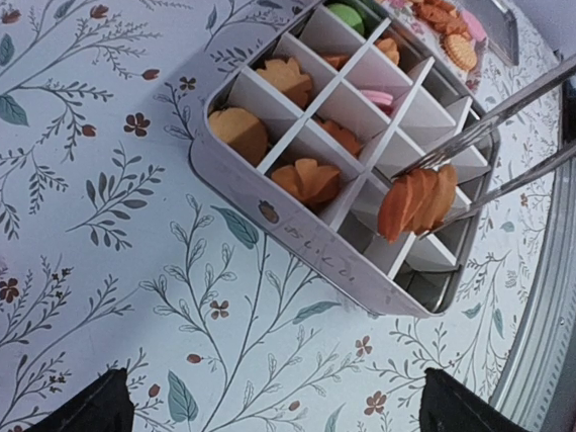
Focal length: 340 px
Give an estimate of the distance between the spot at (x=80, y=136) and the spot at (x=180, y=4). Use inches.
5.1 inches

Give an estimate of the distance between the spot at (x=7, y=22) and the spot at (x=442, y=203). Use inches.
12.6 inches

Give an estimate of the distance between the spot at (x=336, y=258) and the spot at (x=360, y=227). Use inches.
2.2 inches

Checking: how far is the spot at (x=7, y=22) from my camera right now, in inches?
6.7 inches

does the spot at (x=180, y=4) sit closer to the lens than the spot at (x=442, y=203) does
nope

